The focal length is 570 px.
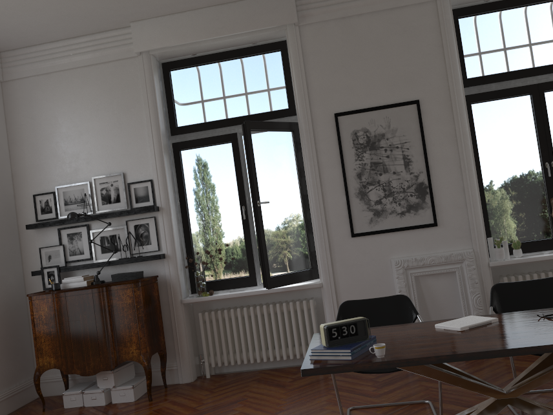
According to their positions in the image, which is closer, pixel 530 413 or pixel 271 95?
pixel 530 413

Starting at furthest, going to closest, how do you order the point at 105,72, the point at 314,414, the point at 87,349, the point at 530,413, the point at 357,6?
the point at 105,72
the point at 357,6
the point at 87,349
the point at 314,414
the point at 530,413

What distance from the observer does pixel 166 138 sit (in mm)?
6555

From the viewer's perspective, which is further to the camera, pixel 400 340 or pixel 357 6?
pixel 357 6

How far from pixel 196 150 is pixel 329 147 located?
156cm

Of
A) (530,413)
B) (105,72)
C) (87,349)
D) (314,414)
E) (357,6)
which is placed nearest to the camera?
(530,413)

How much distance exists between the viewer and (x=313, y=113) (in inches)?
241

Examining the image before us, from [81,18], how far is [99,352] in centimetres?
346

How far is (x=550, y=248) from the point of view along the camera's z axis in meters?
6.01

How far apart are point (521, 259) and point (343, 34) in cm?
295

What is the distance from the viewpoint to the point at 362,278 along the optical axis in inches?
237

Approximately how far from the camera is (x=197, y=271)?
635 cm

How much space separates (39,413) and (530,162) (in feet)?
18.7

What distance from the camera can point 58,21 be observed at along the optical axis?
19.7 ft

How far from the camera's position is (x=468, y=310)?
574 cm

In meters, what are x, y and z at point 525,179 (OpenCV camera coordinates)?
(2.63, -0.30, 6.09)

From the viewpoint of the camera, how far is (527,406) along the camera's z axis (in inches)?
129

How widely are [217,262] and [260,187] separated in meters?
1.12

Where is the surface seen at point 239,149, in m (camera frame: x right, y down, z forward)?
(-0.41, -0.66, 6.50)

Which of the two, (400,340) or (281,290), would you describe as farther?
(281,290)

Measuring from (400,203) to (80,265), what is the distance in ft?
11.6

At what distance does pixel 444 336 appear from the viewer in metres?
3.37

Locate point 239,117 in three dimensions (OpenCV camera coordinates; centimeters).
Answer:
(-42, -102, 650)
